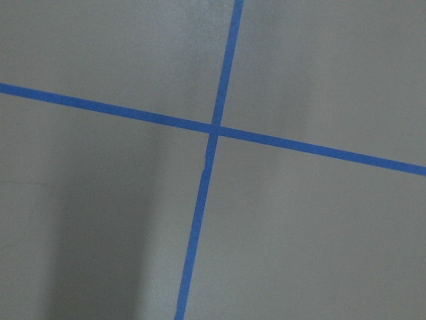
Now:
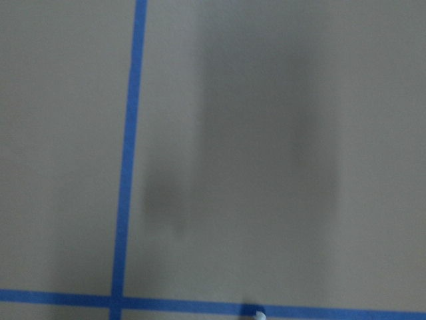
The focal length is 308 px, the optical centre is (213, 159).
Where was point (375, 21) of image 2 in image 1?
[369, 296]
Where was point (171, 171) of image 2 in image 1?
out of view
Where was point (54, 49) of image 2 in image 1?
[114, 296]
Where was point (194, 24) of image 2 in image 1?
[230, 286]
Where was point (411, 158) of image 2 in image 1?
out of view
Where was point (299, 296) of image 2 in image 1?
out of view
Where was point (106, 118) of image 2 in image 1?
out of view
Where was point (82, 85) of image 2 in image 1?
out of view
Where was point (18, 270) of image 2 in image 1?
out of view
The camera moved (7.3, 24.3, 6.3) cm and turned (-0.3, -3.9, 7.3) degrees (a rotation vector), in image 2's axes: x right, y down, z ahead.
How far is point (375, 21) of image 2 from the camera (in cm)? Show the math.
Match in image 1: (369, 296)
Lens distortion: small
Corrected for the turn = (369, 296) rotated by (0.3, 3.9, -7.3) degrees = (413, 276)
Disparity in y = 276 - 21 = 255 px
Pixels from centre = 276 - 159 = 117 px
Depth = (focal length × move down - pixels from centre × move ahead) / disparity = (308 × 24.3 - 117 × 6.3) / 255 = (7484.4 - 737.1) / 255 = 6747.3 / 255 = 26.5 cm
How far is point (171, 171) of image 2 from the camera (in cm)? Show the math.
Match in image 1: out of view, so can't triangulate
Depth ≈ 25.7 cm
